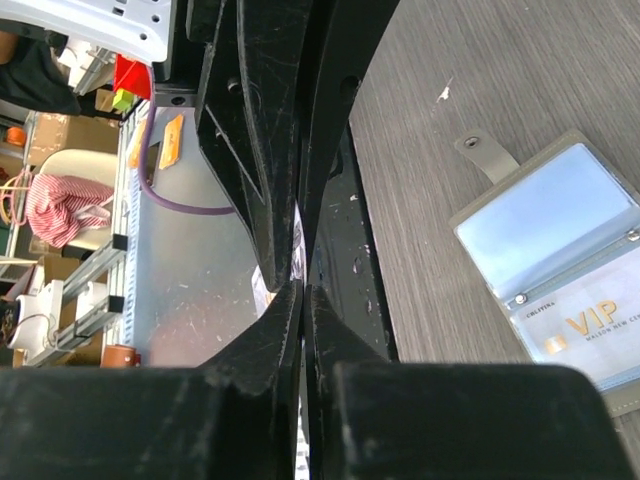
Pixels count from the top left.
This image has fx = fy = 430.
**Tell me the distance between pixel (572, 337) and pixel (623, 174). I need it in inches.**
Around 4.1 inches, point to point.

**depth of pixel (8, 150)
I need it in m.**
I'd estimate 3.605 metres.

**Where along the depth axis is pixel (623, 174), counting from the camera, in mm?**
The camera is 264 millimetres from pixel (623, 174).

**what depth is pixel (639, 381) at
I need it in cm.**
Roughly 23.0 centimetres from the viewpoint.

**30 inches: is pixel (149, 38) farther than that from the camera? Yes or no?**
No.

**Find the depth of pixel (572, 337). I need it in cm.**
That's 25.3 centimetres.

